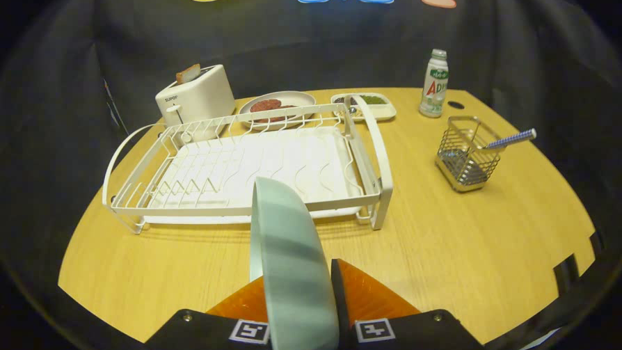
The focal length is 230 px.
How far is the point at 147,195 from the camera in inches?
12.68

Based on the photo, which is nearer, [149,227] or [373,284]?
[373,284]

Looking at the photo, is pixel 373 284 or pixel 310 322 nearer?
pixel 310 322

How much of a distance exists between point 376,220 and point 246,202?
0.618 ft

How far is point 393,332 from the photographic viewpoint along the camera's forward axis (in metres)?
0.056

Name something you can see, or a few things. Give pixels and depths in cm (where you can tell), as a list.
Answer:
- toaster (196, 97): 40.8 cm
- bottle (434, 84): 42.9 cm
- plate (290, 275)

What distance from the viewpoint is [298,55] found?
68.2 cm

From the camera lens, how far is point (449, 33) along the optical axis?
2.019ft

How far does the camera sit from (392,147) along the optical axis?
409 mm

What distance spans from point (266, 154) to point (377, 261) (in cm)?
28.9

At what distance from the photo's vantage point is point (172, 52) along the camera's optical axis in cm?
58.7

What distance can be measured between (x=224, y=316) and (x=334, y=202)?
17.2cm

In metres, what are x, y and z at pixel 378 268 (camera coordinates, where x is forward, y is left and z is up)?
(0.220, -0.072, -0.116)

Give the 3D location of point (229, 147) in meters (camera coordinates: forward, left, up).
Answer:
(0.447, 0.169, 0.066)

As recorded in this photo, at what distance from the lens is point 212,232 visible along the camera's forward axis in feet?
0.937

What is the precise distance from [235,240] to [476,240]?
0.310 m

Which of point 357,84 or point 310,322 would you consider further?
point 357,84

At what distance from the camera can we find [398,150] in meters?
0.401
